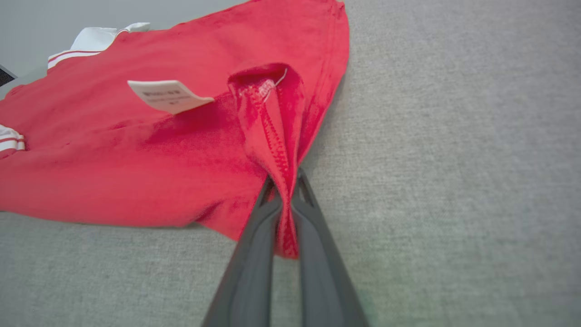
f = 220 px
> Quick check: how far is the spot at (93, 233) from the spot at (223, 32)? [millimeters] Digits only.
192
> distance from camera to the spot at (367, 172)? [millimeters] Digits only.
112
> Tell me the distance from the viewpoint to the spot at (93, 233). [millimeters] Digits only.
131
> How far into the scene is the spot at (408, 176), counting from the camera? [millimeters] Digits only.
107
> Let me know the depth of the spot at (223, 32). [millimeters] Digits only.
207
